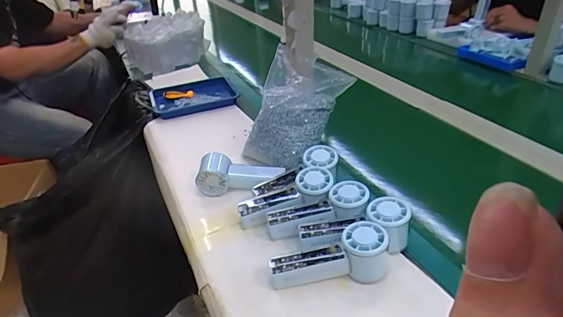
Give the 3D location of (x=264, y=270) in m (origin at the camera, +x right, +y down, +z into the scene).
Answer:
(-0.022, 0.150, 0.522)

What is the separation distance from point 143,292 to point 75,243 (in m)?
0.22

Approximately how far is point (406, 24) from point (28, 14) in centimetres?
138.4

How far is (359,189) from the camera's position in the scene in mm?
555

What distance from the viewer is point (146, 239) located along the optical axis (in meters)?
0.99

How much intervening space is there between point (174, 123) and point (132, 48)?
0.41 metres

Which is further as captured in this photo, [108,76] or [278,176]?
[108,76]

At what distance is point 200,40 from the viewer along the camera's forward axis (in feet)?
3.88

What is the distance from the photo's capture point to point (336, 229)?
0.52m

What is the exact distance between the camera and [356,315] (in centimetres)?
46.3

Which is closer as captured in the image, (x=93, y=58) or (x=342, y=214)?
(x=342, y=214)

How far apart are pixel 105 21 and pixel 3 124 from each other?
1.616 feet

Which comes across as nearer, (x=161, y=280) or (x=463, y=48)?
(x=161, y=280)

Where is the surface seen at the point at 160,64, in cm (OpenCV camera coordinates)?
(-35.1, -27.2, 112.4)

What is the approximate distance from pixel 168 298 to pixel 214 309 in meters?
0.60

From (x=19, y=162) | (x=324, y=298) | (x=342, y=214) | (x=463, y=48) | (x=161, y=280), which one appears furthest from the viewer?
(x=19, y=162)

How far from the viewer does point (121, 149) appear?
3.081 ft

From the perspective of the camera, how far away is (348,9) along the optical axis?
5.109 ft

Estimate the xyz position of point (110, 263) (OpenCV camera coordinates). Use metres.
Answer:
(-0.445, 0.273, 1.011)

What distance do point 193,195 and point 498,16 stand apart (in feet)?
3.30

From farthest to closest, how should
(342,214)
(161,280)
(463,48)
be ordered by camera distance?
1. (463,48)
2. (161,280)
3. (342,214)

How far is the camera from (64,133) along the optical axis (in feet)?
4.34

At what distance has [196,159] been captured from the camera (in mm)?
753
